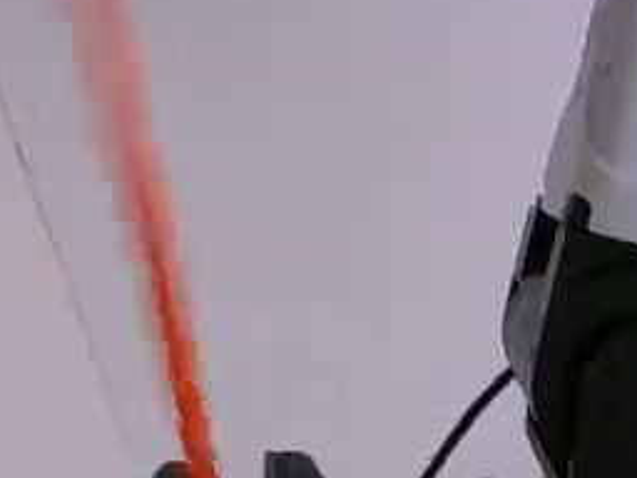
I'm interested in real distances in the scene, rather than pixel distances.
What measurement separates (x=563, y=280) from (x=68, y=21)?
595 millimetres

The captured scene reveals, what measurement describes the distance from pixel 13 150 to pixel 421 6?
1.149ft

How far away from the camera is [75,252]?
0.821 metres

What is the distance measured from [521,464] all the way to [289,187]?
1.059 ft

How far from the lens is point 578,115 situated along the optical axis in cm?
28.1

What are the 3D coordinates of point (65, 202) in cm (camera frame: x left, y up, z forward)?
(21.2, 3.0, 80.7)

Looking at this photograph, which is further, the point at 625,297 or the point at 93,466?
the point at 93,466

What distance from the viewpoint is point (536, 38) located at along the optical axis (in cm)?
77.5

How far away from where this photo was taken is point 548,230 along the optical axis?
0.297 meters

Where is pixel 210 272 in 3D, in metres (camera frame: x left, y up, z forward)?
(0.093, -0.028, 0.831)

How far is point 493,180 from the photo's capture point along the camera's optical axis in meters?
0.811

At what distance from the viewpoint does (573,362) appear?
0.876ft

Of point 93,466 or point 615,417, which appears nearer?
point 615,417

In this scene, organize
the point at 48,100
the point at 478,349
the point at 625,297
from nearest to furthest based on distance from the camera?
the point at 625,297, the point at 48,100, the point at 478,349

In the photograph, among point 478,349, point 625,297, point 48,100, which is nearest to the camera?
point 625,297

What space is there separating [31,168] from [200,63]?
168mm

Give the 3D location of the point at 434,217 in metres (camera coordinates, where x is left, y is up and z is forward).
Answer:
(-0.094, 0.019, 0.820)

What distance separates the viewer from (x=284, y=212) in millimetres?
816

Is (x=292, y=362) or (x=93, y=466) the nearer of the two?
(x=93, y=466)

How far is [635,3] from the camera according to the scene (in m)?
0.259

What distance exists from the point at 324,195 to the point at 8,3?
11.85 inches

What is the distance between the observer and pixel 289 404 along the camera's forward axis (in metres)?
0.871

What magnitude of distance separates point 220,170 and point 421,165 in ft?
0.541
